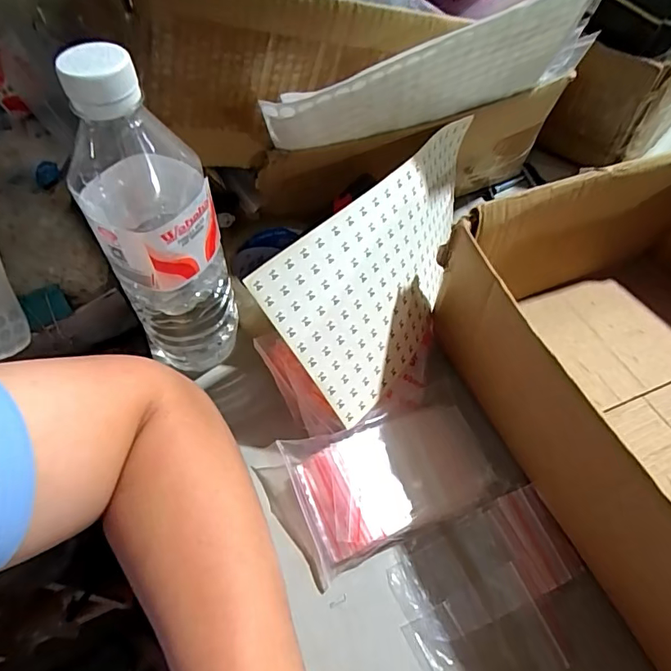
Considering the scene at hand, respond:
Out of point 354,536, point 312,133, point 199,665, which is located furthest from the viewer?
point 312,133

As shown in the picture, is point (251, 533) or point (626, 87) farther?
point (626, 87)

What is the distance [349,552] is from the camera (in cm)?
29.6

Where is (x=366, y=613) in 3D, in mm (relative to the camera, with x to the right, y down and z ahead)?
(18, 167, 290)

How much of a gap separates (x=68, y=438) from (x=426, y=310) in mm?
254

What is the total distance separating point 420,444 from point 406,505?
0.156 feet

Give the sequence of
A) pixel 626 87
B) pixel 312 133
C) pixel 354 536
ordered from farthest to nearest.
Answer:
pixel 626 87, pixel 312 133, pixel 354 536

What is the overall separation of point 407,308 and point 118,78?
8.78 inches

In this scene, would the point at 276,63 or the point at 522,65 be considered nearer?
the point at 276,63

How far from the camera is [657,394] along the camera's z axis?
0.375 metres

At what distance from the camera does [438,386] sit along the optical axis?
36.7 cm

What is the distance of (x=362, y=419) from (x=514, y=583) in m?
0.137

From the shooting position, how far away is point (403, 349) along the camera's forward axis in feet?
1.148

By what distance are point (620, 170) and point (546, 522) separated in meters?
0.251

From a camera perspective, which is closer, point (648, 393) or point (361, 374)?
point (361, 374)

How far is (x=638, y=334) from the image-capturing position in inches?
15.85

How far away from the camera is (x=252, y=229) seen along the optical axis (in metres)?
0.401

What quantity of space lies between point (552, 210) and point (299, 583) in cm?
30.5

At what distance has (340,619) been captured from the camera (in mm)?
287

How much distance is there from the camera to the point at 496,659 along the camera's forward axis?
0.904ft

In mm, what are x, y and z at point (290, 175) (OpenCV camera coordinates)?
(-33, -119, 358)

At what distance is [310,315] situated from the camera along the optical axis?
30.8 cm

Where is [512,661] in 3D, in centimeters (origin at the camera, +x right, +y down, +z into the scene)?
(10.1, 18.6, 27.5)
